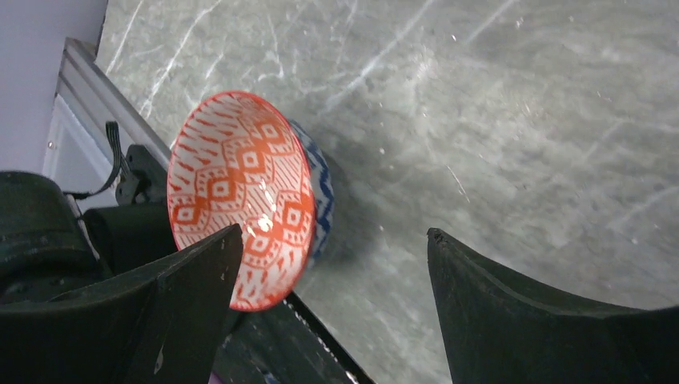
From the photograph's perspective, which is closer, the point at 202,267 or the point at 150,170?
the point at 202,267

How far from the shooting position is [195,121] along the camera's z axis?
0.203 m

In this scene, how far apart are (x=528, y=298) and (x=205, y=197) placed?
205 millimetres

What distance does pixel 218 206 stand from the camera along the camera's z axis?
23.4 centimetres

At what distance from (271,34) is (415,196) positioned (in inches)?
5.94

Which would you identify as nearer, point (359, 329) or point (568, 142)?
point (568, 142)

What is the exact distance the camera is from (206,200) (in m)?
0.230

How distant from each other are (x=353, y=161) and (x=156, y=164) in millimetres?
209

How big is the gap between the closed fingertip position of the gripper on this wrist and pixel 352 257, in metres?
0.069

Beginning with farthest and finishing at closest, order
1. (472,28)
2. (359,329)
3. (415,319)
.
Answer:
(359,329), (415,319), (472,28)

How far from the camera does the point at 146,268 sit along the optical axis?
9.7 centimetres

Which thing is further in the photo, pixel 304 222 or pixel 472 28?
pixel 304 222

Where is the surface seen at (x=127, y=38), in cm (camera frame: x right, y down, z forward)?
(-21.8, -15.3, 34.4)

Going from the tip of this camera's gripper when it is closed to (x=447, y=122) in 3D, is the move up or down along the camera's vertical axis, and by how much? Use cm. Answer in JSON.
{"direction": "up", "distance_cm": 5.3}

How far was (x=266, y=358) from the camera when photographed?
0.259 meters

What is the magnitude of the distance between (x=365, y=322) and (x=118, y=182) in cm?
29.7

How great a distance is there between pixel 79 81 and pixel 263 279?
1.225 ft

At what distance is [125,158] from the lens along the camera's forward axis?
33.9cm

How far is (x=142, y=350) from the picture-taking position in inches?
3.05

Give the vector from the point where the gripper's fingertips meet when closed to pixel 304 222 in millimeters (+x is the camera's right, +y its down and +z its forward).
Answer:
(-20, 1, 68)

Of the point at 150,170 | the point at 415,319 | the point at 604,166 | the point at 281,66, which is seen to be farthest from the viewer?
the point at 150,170

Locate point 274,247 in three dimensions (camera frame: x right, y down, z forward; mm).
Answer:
(-46, 37, 226)

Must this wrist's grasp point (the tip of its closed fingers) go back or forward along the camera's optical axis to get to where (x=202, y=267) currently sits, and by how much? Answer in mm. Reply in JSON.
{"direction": "back", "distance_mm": 40}

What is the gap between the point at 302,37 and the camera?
22.5 centimetres

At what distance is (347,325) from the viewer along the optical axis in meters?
0.219

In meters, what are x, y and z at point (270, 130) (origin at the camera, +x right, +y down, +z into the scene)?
(-0.046, -0.037, 0.214)

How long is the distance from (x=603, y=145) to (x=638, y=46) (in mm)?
39
